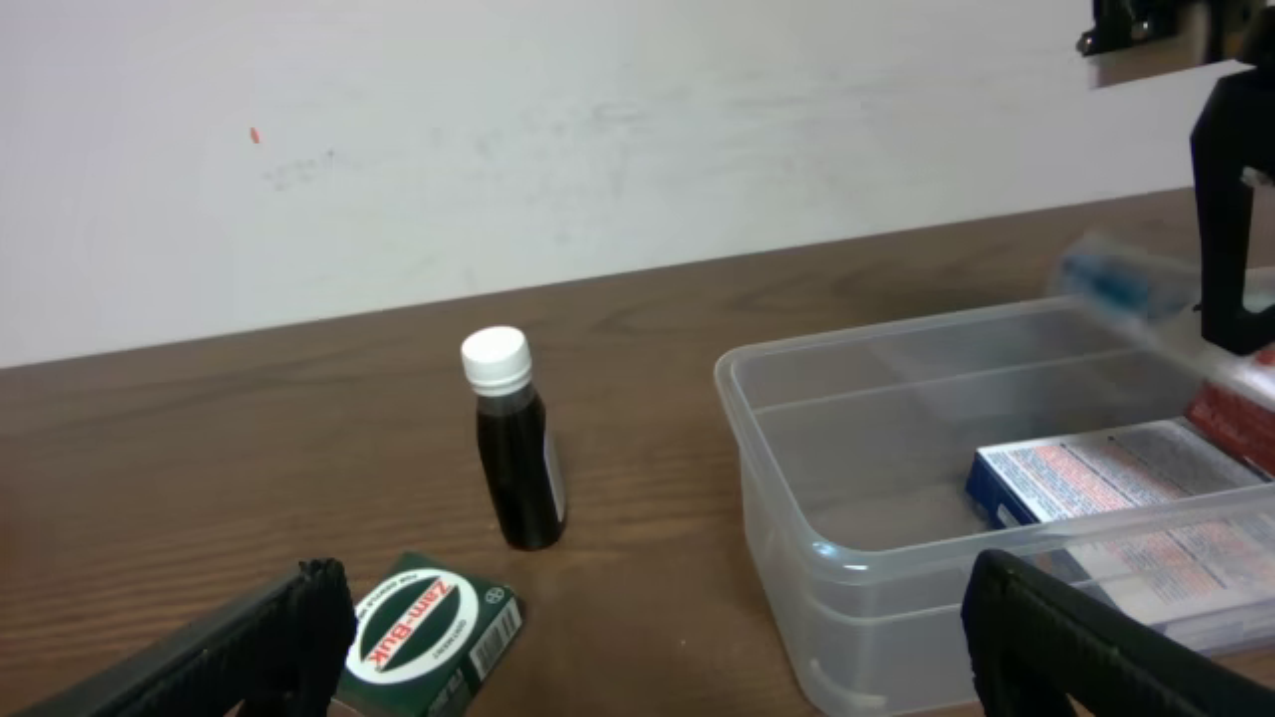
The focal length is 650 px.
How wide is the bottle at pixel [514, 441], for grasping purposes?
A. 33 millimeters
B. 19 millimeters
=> A.
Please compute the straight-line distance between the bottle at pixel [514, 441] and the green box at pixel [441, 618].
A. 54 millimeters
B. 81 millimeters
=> B.
